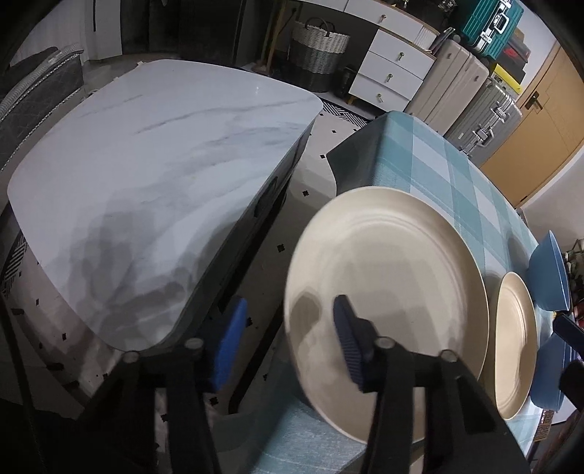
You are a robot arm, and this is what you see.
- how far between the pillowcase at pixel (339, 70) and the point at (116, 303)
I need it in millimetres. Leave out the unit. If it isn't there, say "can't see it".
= can't see it
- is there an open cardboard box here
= no
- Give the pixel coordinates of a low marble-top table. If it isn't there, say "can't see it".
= (146, 182)
